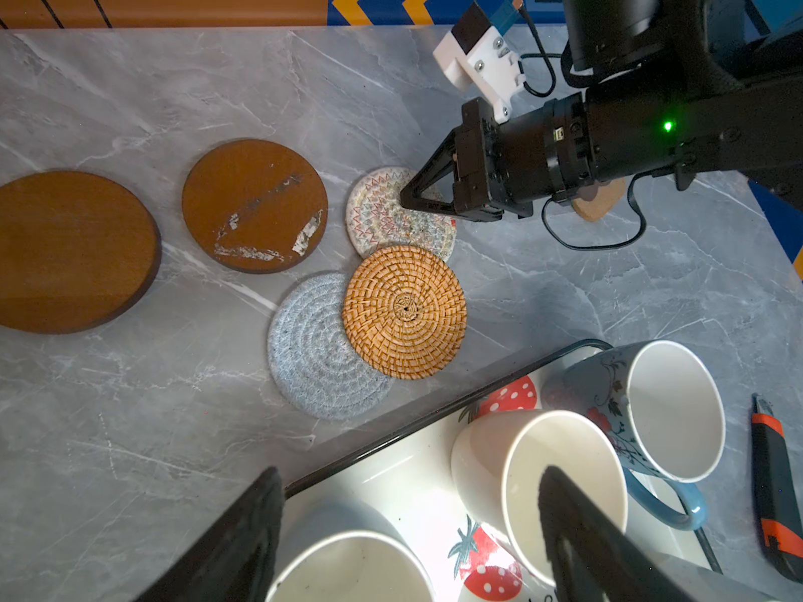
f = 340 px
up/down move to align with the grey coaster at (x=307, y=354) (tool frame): Down: 7.1cm
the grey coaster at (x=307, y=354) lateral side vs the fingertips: Left
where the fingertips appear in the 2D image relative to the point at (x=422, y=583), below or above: Above
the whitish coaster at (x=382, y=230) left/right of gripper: Left
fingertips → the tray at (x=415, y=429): 17.1cm
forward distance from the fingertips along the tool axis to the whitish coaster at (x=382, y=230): 24.2cm
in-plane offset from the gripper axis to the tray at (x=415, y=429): Right: 0.4cm and down: 11.4cm
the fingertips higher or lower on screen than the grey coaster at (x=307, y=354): Lower
